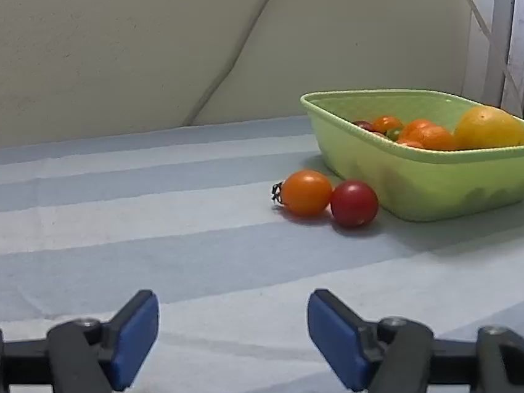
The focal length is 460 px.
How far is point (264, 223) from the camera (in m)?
0.28
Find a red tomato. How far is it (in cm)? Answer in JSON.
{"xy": [354, 203], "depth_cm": 26.4}
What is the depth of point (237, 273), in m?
0.23
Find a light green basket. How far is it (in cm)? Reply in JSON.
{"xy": [513, 171], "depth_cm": 27.2}
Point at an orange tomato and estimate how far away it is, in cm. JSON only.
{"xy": [306, 193], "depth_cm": 27.8}
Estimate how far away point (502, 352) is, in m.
0.08
